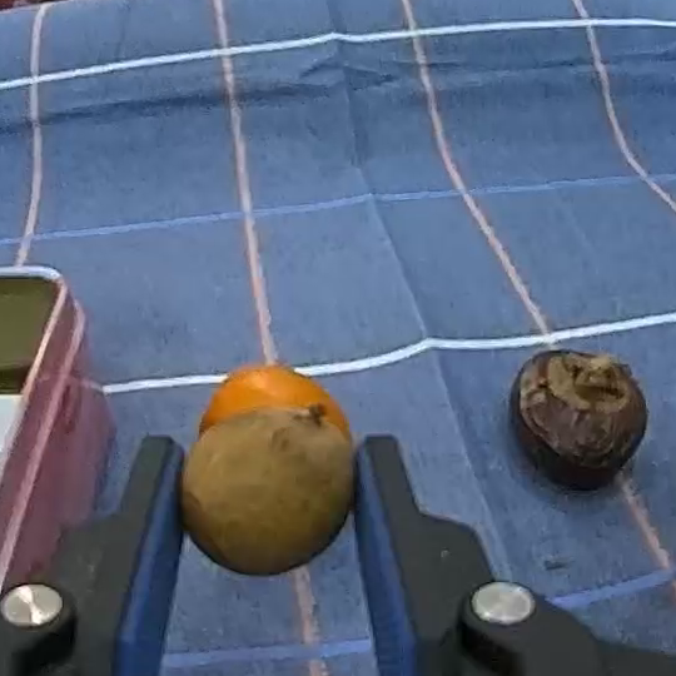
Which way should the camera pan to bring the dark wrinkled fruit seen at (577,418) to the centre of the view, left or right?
right
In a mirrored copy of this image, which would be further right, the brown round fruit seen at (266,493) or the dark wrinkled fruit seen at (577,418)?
the brown round fruit
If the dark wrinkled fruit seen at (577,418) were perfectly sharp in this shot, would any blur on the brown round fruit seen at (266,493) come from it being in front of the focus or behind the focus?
in front of the focus
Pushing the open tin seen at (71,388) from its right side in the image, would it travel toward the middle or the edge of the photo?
the edge
